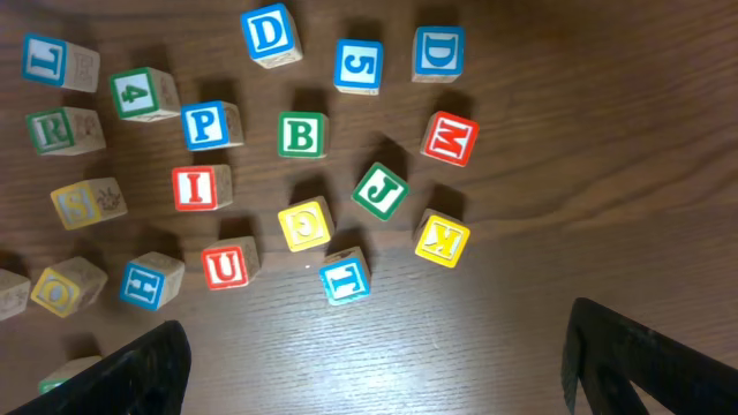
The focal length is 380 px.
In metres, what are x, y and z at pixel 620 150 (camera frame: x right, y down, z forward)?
(0.190, -0.041, 0.276)

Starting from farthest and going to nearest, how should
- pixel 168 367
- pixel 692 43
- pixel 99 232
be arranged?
pixel 99 232 → pixel 692 43 → pixel 168 367

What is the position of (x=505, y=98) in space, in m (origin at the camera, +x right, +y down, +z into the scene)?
(0.103, -0.079, 0.274)

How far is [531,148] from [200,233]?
0.867ft

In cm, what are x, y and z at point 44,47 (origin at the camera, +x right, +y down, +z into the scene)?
(-21.7, -10.7, 25.1)

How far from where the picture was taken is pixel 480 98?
0.274m

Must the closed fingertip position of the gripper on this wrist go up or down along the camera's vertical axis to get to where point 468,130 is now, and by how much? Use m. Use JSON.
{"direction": "up", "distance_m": 0.084}

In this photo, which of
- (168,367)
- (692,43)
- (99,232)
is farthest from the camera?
(99,232)

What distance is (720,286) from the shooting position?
288mm

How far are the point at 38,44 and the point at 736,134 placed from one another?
495 millimetres

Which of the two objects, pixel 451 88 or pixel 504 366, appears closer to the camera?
pixel 451 88

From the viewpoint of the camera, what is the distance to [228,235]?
0.297 m

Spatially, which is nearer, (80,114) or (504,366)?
(80,114)

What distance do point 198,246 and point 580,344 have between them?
28.0 centimetres

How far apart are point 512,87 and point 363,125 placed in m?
0.112

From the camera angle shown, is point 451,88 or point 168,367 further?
point 451,88

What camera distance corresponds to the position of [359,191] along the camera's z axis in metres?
0.258

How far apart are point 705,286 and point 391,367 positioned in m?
0.254

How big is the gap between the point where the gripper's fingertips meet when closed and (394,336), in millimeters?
223

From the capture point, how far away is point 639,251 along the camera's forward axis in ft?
0.939

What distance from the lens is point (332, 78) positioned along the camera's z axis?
276 mm

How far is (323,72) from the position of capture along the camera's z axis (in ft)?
0.905

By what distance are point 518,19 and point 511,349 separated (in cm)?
25.4

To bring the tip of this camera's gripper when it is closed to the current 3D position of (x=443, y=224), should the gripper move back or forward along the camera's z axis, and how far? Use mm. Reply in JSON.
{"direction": "forward", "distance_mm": 163}

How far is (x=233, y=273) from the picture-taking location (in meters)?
0.270

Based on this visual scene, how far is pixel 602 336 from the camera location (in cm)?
8.1

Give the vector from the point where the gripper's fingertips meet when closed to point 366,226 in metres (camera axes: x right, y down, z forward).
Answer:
(0.001, -0.019, 0.197)
